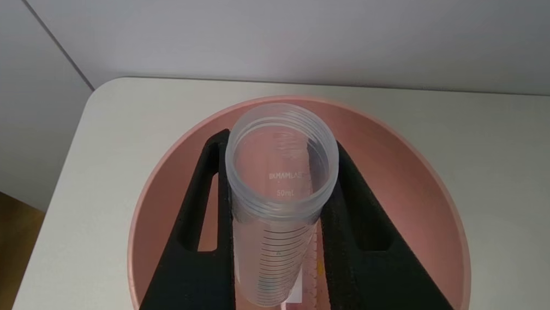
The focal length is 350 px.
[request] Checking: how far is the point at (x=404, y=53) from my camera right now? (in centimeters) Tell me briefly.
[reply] About 25.0 cm.
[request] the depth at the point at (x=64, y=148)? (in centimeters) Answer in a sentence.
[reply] It's roughly 45.2 cm from the lens.
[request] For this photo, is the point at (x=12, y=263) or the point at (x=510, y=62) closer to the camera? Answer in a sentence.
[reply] Pretty sure it's the point at (x=510, y=62).
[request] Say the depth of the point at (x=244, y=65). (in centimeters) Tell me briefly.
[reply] 27.2 cm.
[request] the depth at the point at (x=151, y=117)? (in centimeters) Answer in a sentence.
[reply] I'd say 27.8 cm.
